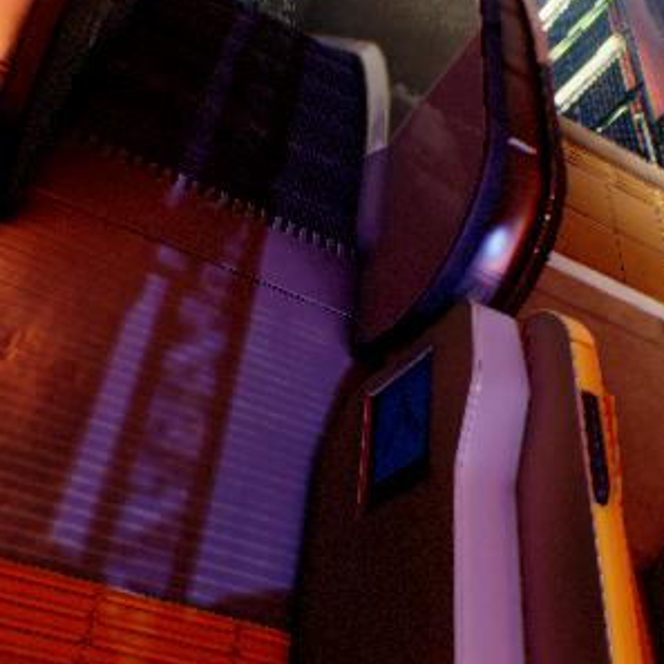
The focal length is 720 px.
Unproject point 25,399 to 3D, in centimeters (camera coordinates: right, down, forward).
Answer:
(-107, 22, 246)

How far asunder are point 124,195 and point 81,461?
1.19 m

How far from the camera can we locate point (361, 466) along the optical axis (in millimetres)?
2499

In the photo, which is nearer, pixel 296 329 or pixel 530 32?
pixel 296 329

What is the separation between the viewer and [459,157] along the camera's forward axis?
294 cm

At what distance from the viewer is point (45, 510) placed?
2333mm

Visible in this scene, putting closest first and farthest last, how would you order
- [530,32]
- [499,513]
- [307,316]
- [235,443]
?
[499,513] < [235,443] < [307,316] < [530,32]

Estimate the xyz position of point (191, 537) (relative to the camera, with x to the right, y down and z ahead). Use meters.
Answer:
(-0.50, 0.71, 2.52)

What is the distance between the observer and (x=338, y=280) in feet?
11.2

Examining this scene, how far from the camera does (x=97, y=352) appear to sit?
2663 millimetres

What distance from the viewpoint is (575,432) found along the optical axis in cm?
191

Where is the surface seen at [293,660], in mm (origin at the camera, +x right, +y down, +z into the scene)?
(-133, 1082, 2448)

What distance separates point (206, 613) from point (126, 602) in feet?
0.90

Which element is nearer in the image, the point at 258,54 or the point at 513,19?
the point at 513,19

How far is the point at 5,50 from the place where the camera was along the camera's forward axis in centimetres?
223

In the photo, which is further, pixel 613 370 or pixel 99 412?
pixel 613 370

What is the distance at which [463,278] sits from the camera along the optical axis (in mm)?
2834

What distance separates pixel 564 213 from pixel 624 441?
5.17 ft

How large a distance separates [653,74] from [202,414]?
2492 cm

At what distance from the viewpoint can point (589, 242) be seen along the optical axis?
466 cm

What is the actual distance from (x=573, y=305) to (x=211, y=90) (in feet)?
7.89

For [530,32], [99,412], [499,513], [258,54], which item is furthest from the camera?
[258,54]

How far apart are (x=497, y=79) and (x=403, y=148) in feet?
2.31
